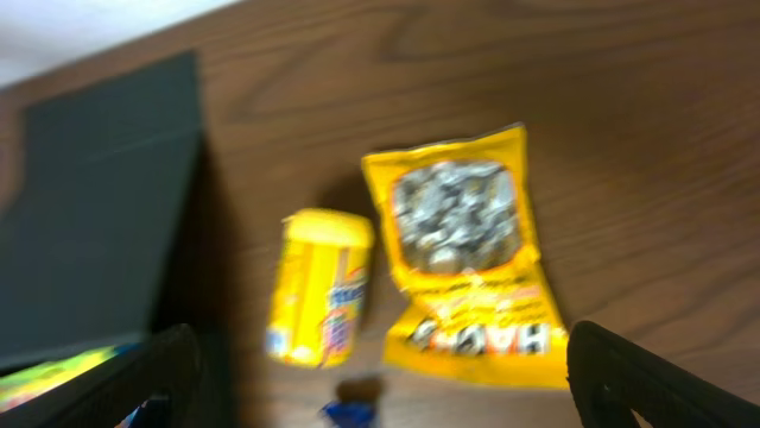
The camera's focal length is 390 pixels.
> Along the approach vector, what's the offset from the TCP to the candy bag at (479,333)?
11.0cm
> The candy bag at (479,333) is to the right of the end effector, true? Reply YES or NO.
YES
